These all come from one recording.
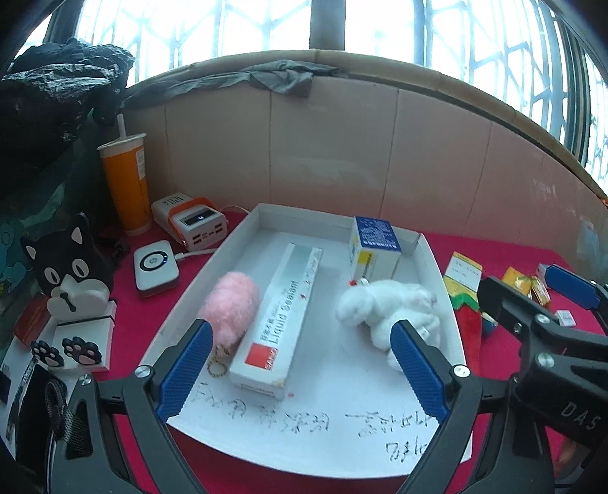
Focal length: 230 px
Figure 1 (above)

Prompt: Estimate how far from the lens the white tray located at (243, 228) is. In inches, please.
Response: about 11.9 inches

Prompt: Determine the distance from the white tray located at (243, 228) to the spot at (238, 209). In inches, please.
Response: about 4.9 inches

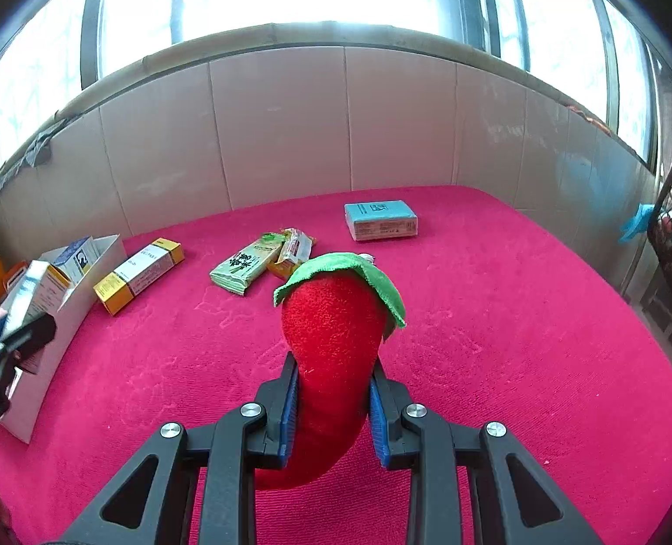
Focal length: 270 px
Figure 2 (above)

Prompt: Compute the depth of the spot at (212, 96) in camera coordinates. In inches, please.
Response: about 11.7 inches

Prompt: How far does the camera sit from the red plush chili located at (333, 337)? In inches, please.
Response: about 3.8 inches

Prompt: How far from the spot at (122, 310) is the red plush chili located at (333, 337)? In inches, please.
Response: about 10.2 inches

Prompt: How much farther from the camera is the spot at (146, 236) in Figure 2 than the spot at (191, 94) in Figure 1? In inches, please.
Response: 3.0 inches

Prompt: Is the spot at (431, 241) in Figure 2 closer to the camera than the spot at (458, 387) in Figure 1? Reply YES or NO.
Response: NO

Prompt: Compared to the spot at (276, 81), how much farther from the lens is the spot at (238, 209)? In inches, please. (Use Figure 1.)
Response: about 5.3 inches

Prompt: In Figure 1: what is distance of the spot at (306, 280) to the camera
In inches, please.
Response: about 9.3 inches

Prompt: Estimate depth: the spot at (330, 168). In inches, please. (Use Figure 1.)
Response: about 14.3 inches

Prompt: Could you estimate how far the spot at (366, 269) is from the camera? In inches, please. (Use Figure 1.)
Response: about 10.6 inches

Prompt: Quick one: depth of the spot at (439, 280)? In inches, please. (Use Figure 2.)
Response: about 9.3 inches

